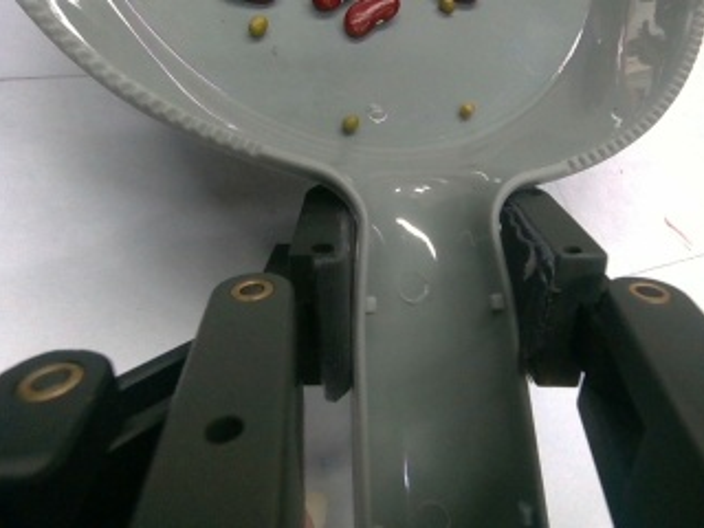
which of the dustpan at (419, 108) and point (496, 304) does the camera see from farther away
The farther one is the dustpan at (419, 108).
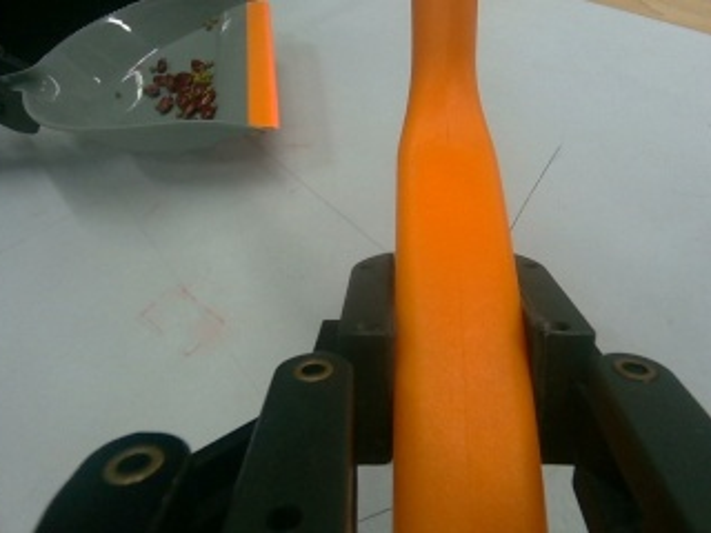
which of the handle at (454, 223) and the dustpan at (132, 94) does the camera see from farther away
The farther one is the dustpan.
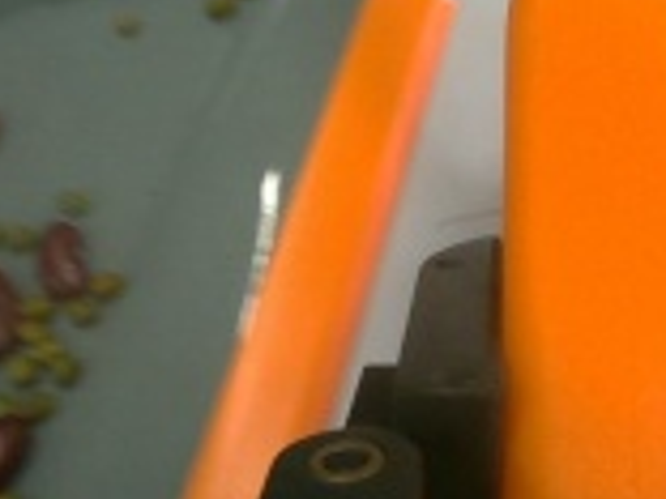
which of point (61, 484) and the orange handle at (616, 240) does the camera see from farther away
The farther one is point (61, 484).
